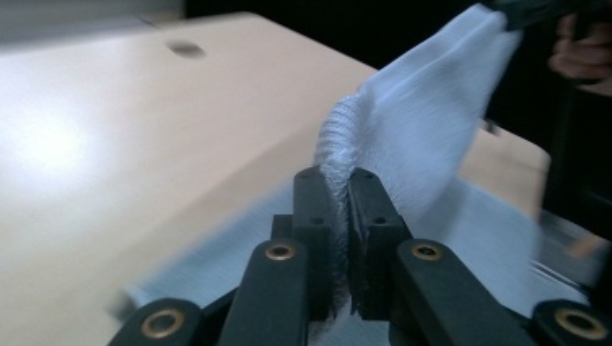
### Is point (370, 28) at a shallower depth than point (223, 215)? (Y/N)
N

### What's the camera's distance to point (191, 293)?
9.7 inches

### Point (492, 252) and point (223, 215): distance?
10.1 inches

